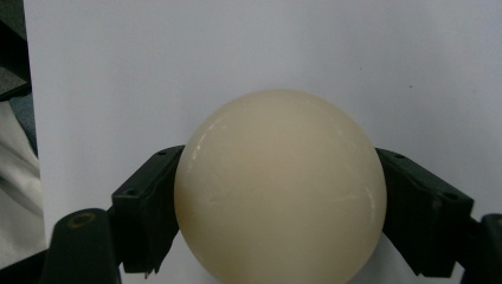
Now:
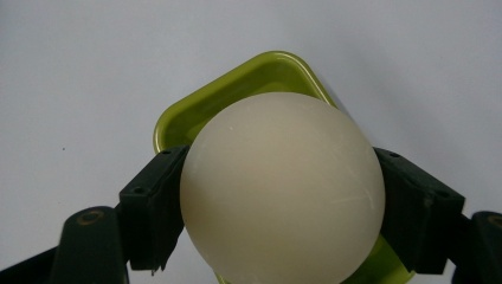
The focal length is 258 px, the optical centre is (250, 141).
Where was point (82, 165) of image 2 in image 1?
[401, 23]
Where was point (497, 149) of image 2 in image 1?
out of view
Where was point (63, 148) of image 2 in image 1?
out of view
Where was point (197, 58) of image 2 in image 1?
out of view
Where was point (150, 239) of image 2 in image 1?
on the gripper
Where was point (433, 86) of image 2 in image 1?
out of view
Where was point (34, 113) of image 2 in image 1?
out of view
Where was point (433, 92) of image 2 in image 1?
out of view
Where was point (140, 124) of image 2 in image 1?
out of view
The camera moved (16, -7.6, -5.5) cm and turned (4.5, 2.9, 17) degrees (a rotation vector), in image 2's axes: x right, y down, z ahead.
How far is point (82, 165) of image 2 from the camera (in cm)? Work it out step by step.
Same point in image 1: (401, 23)
Lens distortion: small
Without the rotation = (401, 23) rotated by (-4.5, -2.9, -17) degrees = (344, 15)
Parallax in x = 344 - 82 = 262 px
Pixels from centre = 344 - 250 = 94 px
Depth = (focal length × move right - pixels from centre × move ahead) / parallax = (258 × 16 - 94 × (-5.5)) / 262 = (4128 - (-517)) / 262 = 4645 / 262 = 17.7 cm
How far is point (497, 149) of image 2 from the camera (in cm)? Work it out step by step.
Same point in image 1: out of view, so can't triangulate
Depth ≈ 14.8 cm
